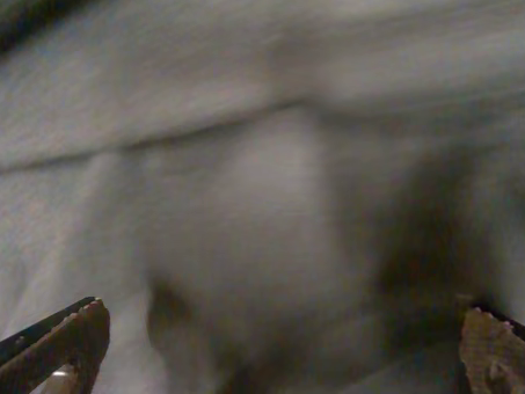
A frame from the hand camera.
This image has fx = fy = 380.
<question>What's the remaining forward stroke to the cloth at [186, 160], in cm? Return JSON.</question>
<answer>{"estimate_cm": 3.5}</answer>
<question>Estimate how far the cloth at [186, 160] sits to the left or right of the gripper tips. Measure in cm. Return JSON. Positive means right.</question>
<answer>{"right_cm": -3.1}</answer>
